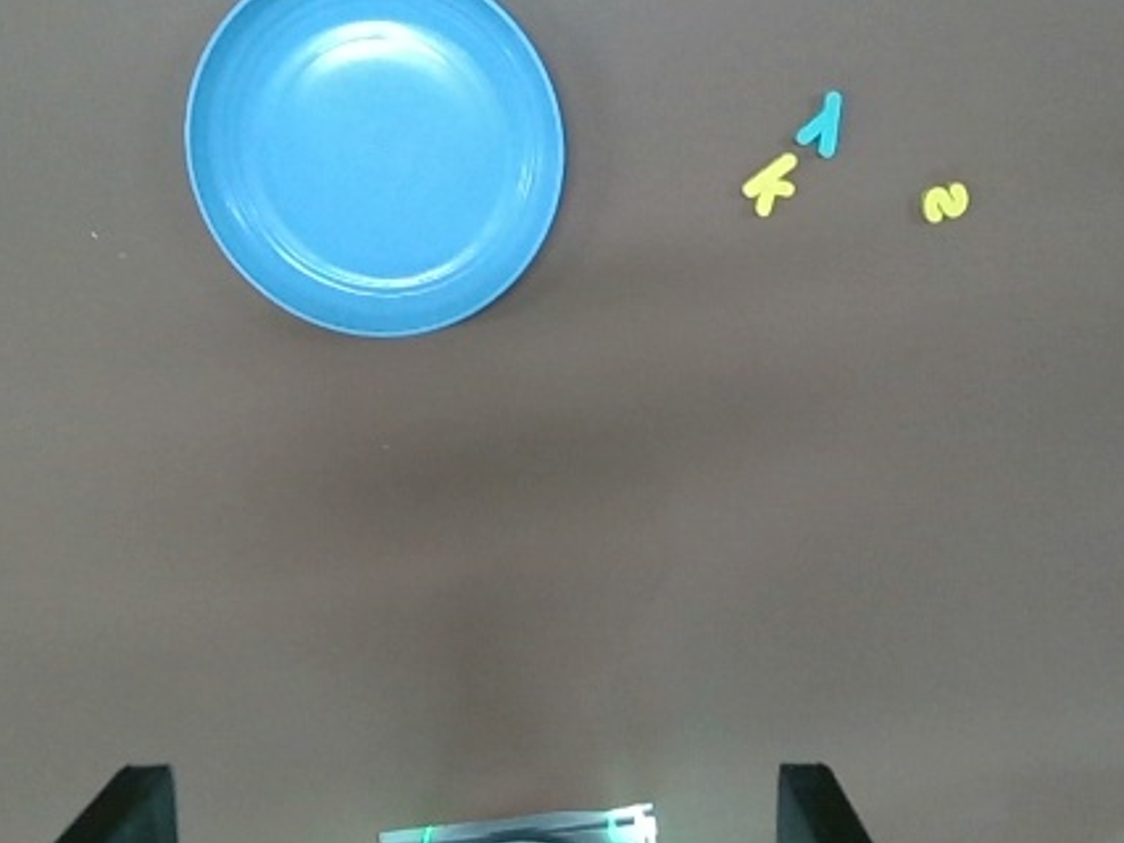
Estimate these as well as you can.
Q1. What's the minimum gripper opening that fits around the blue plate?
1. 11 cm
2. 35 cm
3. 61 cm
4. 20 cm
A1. 4

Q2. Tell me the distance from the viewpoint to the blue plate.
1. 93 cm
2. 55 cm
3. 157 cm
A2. 2

